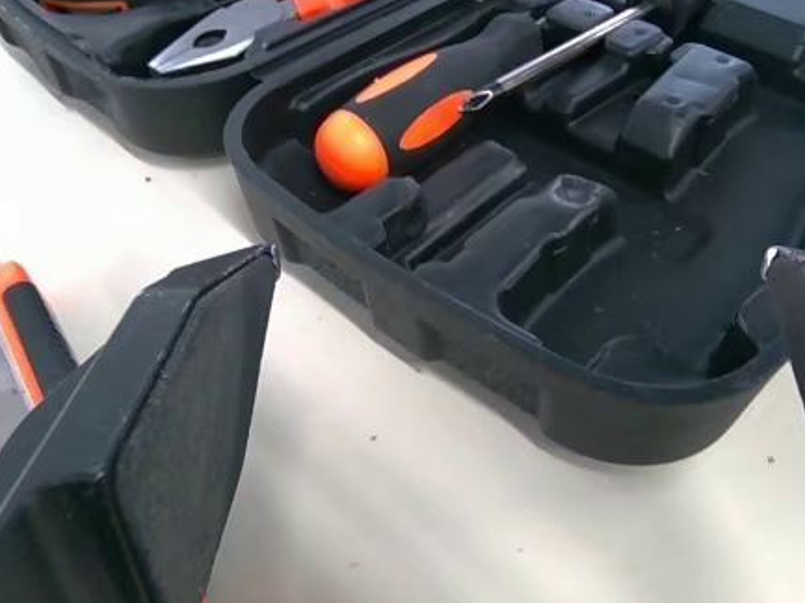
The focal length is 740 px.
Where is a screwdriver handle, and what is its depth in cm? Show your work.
Pixel: (404, 116)
Opposite edges: (403, 63), (456, 133)
Span in pixels = √((456 − 403)² + (133 − 63)²) = 88 px
True span ≈ 2.4 cm
Depth = focal length × true span ÷ span in pixels = 740 × 2.4 ÷ 88 = 20.2 cm
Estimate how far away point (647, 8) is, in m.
0.241
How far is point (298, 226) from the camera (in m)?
0.164
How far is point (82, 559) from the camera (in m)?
0.059
